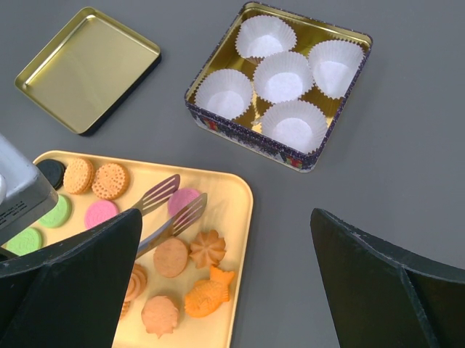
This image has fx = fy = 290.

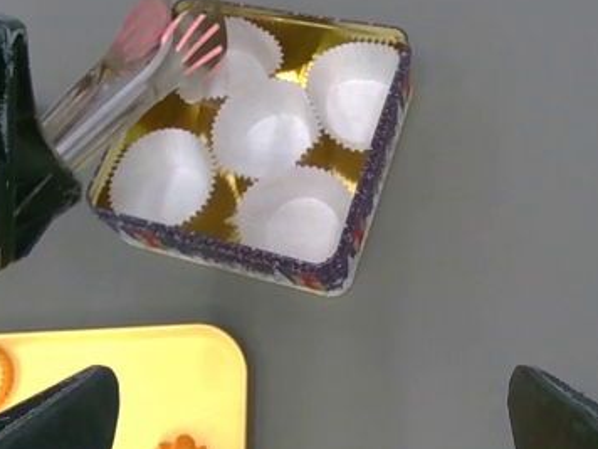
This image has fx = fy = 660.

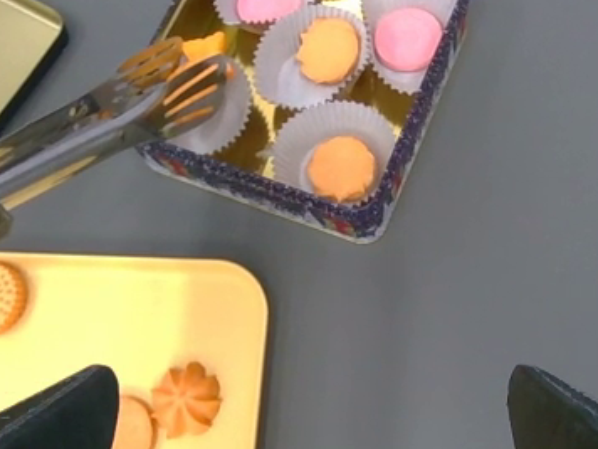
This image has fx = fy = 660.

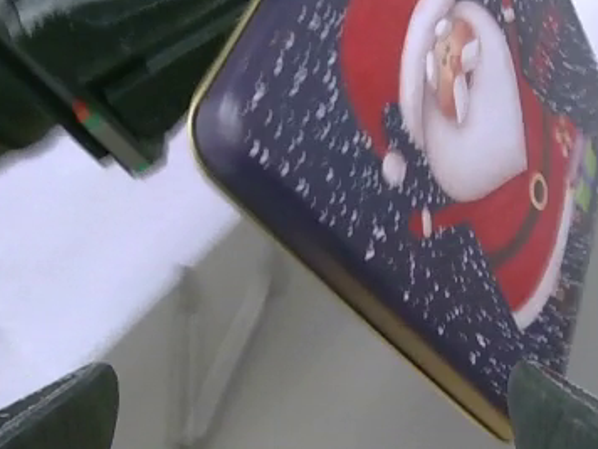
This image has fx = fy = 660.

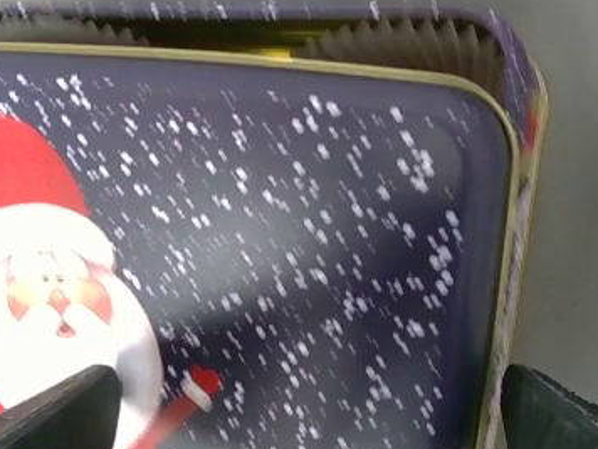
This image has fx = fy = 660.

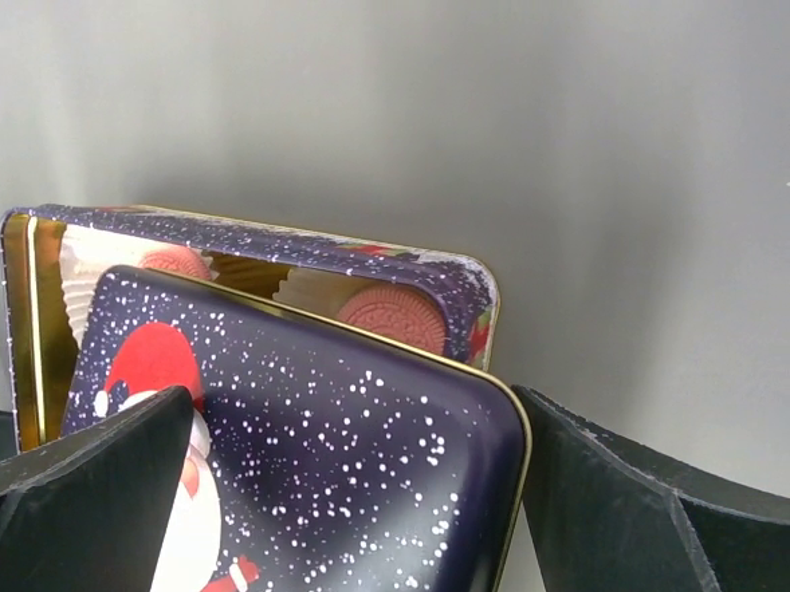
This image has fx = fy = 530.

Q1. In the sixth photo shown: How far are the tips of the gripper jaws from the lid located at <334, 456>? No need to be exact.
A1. 3 cm

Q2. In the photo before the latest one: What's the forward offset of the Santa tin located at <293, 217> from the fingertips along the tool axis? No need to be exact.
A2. 1 cm

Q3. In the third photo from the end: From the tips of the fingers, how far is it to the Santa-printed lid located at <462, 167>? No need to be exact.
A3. 9 cm

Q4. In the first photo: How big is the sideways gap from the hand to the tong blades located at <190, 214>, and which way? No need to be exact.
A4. Left by 4 cm

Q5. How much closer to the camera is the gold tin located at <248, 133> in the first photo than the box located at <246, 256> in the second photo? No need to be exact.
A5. 7 cm

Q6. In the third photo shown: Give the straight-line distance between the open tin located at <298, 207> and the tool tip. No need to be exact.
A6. 24 cm

